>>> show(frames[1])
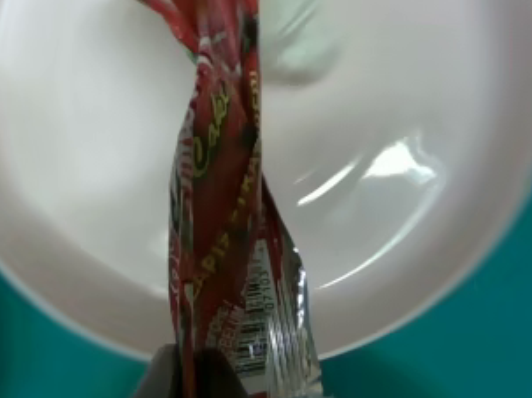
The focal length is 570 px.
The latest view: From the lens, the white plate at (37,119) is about 180 millimeters away.
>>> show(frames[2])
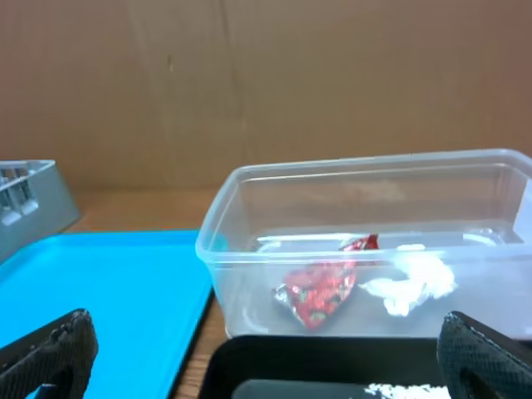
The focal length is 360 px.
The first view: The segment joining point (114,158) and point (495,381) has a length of 137 millimeters.
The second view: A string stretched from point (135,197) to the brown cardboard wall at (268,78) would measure 326 millimeters.
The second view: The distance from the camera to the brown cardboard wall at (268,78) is 567 millimeters.
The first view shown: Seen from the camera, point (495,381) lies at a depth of 186 millimeters.
